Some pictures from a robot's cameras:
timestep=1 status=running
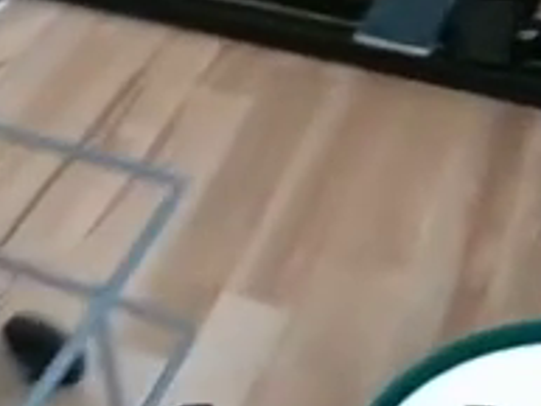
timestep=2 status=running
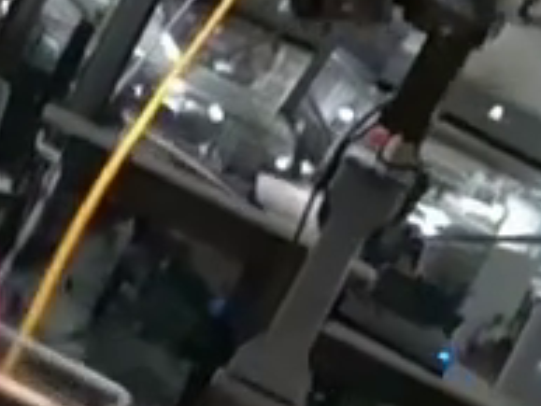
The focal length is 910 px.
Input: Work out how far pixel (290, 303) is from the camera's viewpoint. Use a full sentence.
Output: Pixel (290, 303) has a depth from the camera of 780mm.
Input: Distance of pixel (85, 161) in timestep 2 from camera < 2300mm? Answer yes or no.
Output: Yes.
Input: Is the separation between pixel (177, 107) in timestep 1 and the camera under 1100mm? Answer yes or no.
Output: Yes.
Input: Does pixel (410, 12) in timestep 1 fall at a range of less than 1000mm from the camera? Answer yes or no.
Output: Yes.
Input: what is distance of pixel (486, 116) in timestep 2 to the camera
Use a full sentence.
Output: The estimated depth of pixel (486, 116) in timestep 2 from the camera is 3396mm.
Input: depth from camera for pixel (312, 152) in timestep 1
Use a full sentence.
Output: Looking through the camera, pixel (312, 152) in timestep 1 is about 569mm away.
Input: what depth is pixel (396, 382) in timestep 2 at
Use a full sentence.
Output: Looking through the camera, pixel (396, 382) in timestep 2 is about 1364mm away.
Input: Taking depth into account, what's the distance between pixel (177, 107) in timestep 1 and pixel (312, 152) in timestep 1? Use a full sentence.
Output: The distance separating pixel (177, 107) in timestep 1 and pixel (312, 152) in timestep 1 is roughly 96mm.
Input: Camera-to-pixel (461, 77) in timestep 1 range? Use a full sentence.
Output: The range from the camera to pixel (461, 77) in timestep 1 is 611mm.
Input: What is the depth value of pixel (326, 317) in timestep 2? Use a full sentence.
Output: The camera's distance to pixel (326, 317) in timestep 2 comes out to 786mm.
